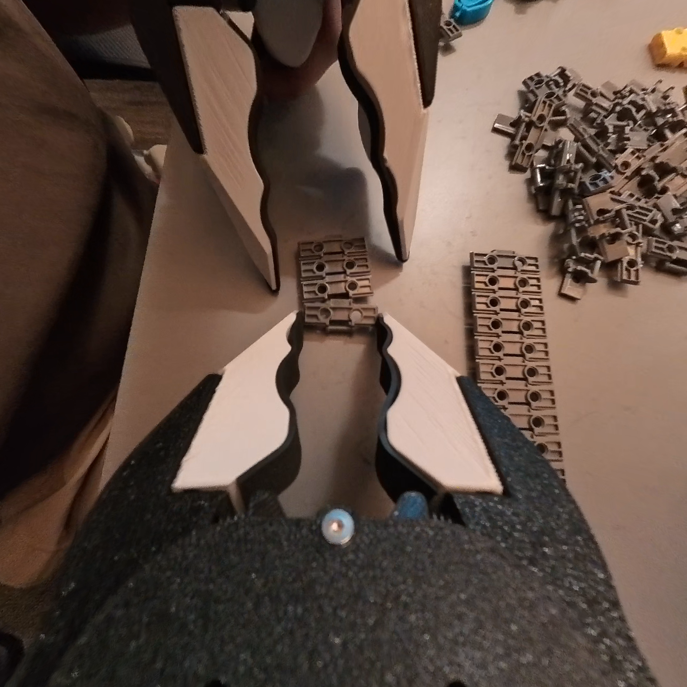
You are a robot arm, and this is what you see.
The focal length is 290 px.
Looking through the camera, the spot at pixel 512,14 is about 210 millimetres away.
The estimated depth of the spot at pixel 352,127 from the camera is 185 millimetres.
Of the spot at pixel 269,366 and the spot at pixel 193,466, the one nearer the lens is the spot at pixel 193,466.
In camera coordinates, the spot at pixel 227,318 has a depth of 156 millimetres.
